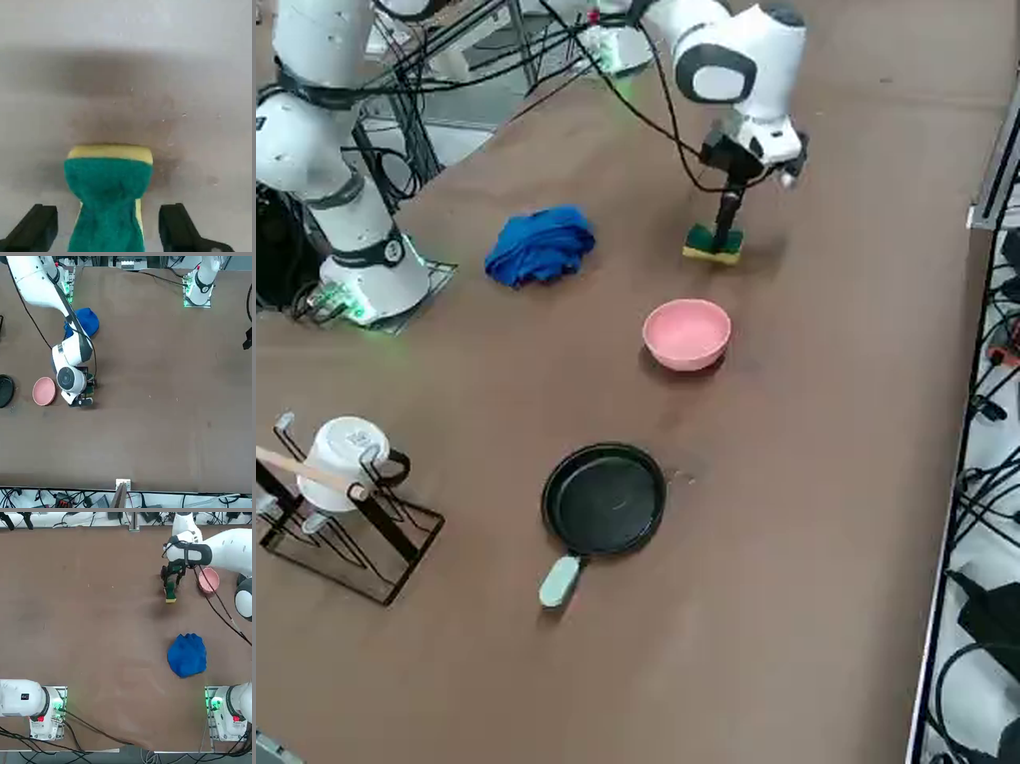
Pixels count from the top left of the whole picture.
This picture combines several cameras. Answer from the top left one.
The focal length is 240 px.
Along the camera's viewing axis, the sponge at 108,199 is 0.186 meters out.
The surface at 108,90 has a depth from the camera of 0.195 meters.
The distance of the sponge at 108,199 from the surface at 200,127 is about 0.098 meters.
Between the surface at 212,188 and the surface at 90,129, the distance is 0.127 meters.
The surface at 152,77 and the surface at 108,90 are 0.036 meters apart.
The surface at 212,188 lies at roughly 0.224 meters from the camera.
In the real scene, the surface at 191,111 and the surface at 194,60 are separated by 0.042 meters, point to point.
